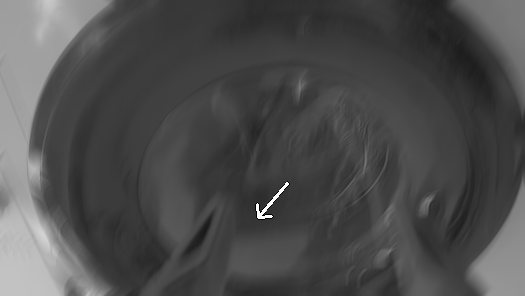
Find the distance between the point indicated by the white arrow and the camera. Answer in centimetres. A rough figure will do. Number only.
50
